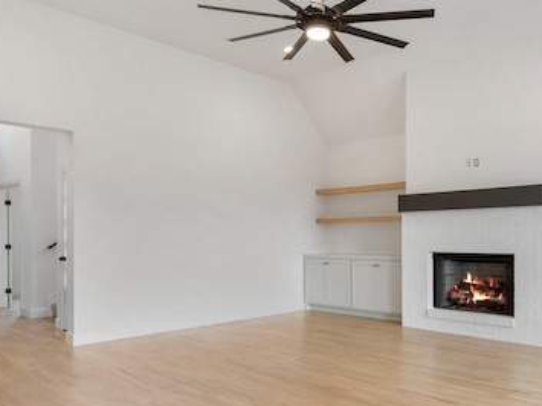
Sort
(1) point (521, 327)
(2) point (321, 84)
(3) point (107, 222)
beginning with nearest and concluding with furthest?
(1) point (521, 327) → (3) point (107, 222) → (2) point (321, 84)

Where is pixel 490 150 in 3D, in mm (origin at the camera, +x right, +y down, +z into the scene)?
(2509, -608, 5217)

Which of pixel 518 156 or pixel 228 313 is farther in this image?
pixel 228 313

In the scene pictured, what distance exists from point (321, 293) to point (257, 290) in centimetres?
101

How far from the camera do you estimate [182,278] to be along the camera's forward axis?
21.0ft

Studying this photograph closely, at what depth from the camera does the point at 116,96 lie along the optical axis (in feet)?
19.9

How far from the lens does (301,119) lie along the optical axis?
26.0ft

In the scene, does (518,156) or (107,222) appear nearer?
(518,156)

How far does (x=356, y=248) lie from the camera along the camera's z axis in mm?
7680

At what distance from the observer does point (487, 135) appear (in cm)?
525

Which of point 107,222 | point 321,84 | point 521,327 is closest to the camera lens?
point 521,327

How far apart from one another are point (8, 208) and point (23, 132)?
1.67 meters

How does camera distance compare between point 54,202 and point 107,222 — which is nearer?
point 107,222

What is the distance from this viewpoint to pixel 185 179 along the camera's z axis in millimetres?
6529

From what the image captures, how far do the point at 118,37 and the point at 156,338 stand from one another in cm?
350

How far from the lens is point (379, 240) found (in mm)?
7353

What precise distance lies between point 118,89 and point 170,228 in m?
1.71

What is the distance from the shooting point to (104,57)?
19.7 feet

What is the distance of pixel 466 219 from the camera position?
5.36m

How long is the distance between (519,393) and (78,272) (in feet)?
15.1

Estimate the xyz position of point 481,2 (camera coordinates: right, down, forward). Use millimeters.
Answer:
(2137, -2031, 4740)

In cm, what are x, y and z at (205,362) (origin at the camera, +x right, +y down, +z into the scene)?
(-60, 152, 464)

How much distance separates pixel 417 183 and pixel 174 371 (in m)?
3.59
